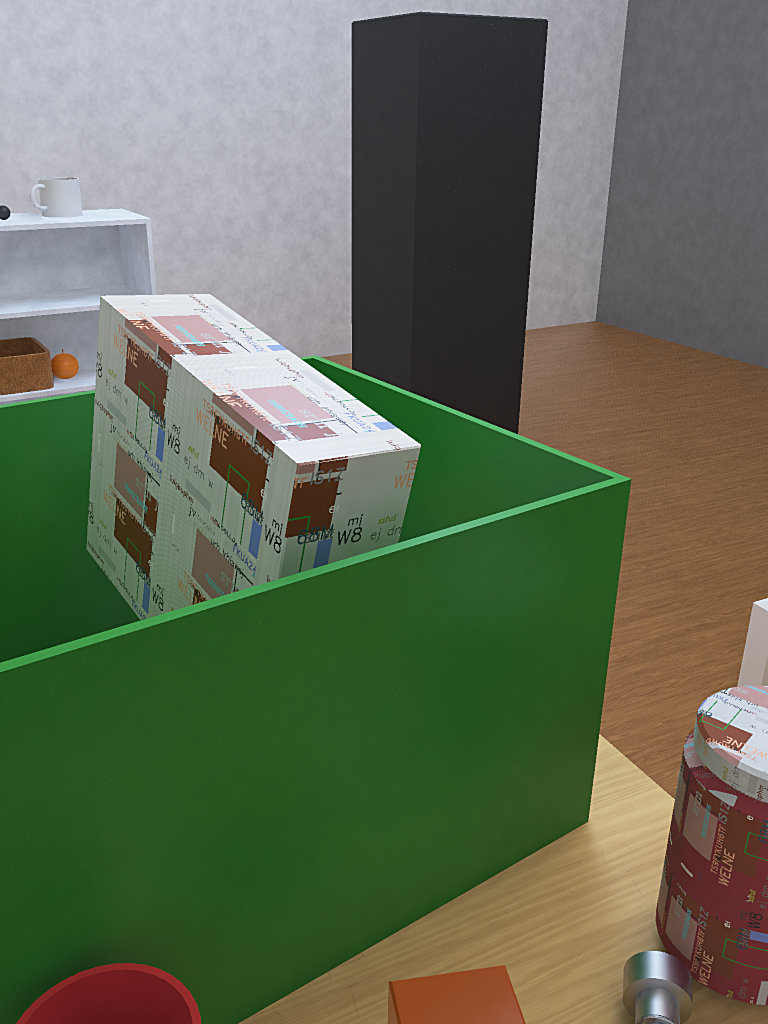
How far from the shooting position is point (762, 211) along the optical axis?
4.27 m

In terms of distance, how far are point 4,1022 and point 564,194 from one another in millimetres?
5012

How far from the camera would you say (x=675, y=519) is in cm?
279.8

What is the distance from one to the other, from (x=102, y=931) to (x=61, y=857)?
4.5cm

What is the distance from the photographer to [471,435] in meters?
0.57

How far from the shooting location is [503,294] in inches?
96.67

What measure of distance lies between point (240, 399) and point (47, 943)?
0.24 m

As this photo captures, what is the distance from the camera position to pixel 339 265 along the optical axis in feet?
14.36

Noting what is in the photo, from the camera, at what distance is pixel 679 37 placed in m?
4.47

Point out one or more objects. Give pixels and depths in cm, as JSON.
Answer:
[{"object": "box", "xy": [227, 457], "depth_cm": 43.9}]

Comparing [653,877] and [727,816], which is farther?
[653,877]

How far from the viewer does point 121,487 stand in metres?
0.54

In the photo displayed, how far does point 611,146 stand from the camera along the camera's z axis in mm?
4948

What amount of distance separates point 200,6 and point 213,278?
1037 mm

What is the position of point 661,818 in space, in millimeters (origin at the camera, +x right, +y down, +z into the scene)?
(167, 184, 571)

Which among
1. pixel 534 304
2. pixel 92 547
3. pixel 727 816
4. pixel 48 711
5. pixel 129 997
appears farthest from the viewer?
pixel 534 304

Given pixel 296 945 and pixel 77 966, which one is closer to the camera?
pixel 77 966

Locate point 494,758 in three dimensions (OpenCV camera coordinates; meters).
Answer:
(0.057, 0.127, 0.490)
